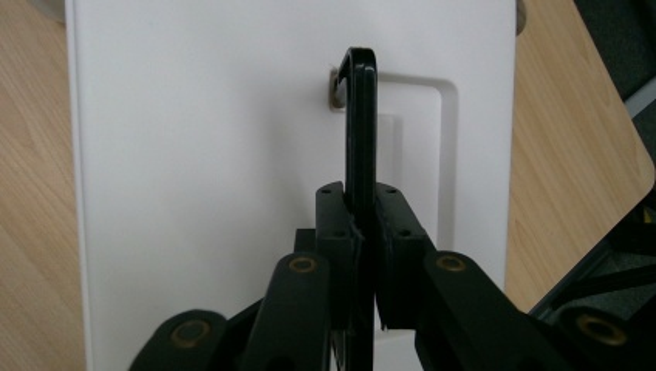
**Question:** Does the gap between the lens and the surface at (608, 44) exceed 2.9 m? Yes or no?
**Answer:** No

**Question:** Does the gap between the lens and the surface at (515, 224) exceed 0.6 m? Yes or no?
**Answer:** No

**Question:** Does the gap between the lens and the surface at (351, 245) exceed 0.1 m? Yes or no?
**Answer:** No

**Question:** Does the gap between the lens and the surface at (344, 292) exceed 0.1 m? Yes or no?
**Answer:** No

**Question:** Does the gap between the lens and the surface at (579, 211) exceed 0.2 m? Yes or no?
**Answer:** Yes

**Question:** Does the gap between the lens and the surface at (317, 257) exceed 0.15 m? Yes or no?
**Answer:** No

